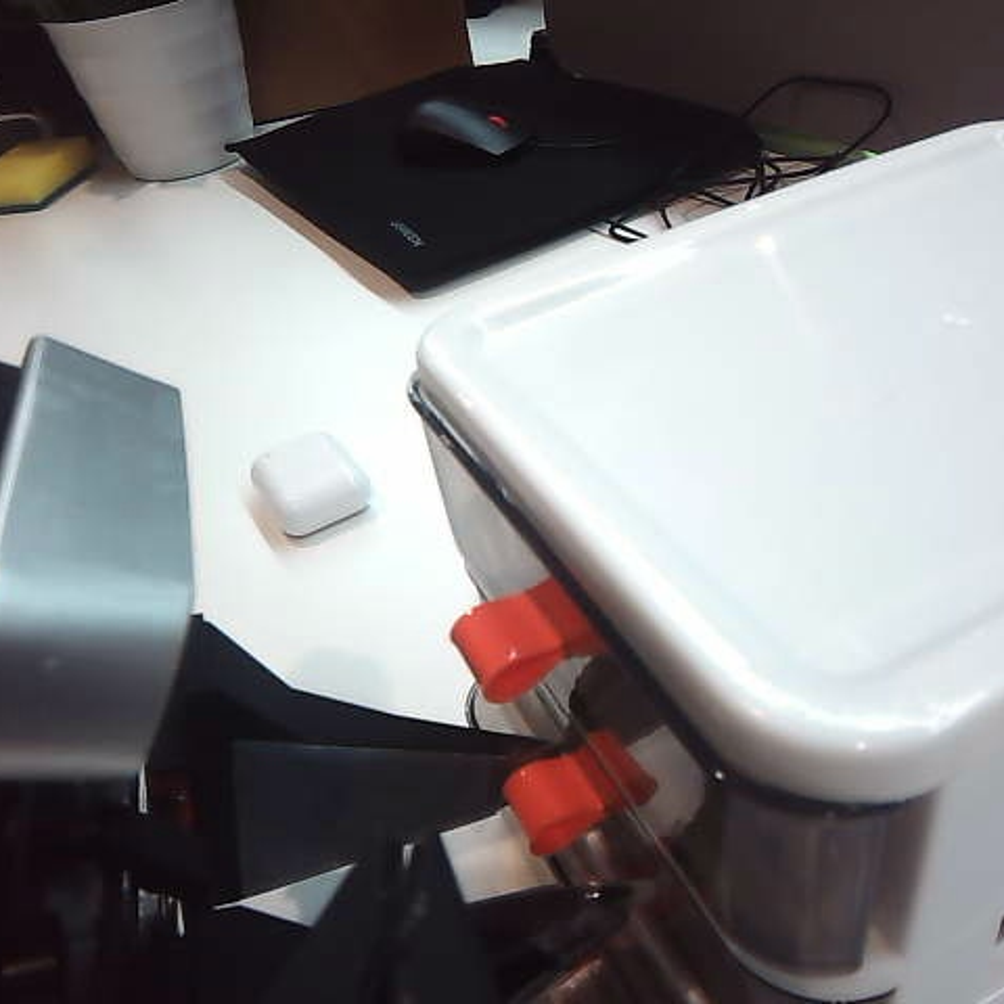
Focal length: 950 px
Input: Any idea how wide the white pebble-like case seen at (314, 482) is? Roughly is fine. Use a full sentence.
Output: The real-world width of the white pebble-like case seen at (314, 482) is close to 4 cm.
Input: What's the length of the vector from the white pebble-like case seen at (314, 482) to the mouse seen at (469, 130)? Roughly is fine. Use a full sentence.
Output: The distance separating the white pebble-like case seen at (314, 482) and the mouse seen at (469, 130) is roughly 38 cm.
